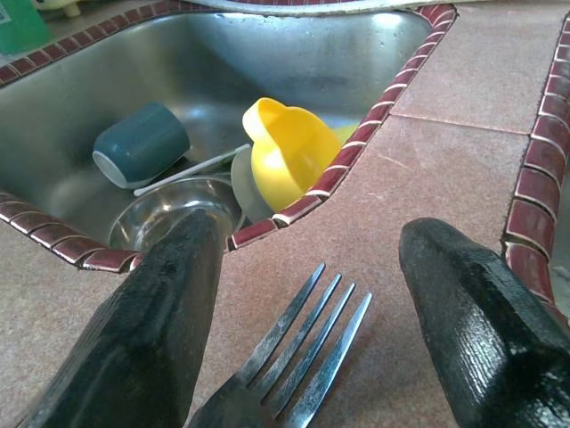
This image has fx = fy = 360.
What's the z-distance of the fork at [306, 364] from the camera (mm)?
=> 97
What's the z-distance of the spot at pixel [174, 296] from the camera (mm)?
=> 65
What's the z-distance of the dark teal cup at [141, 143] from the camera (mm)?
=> 416
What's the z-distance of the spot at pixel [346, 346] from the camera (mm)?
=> 99
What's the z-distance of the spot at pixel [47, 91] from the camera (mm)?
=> 405
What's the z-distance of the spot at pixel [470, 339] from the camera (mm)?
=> 67
